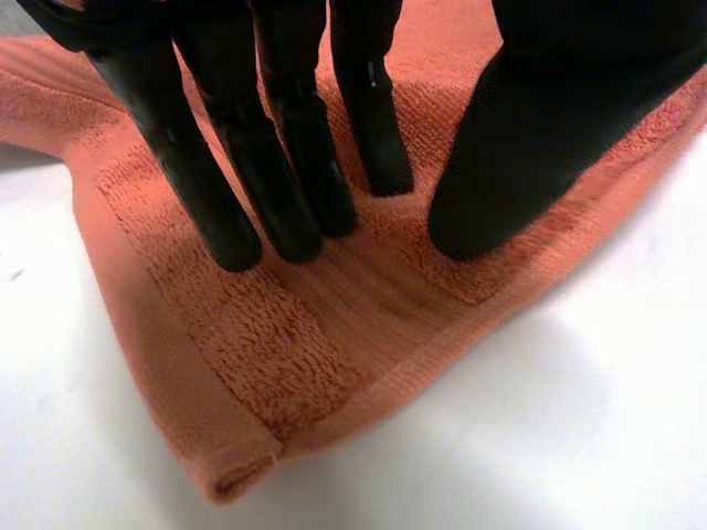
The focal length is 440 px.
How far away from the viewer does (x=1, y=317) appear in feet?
0.481

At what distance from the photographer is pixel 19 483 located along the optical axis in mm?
104

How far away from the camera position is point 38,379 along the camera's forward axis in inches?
4.89

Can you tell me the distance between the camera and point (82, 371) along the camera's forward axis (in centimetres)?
12.5

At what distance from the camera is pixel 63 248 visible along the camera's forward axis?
0.167m

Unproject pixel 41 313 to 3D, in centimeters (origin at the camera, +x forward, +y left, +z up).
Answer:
(14.4, 10.5, -1.5)

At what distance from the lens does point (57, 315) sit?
14.3 centimetres

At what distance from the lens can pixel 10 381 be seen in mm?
124

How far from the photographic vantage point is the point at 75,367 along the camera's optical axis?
12.6 centimetres

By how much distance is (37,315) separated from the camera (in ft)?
0.473
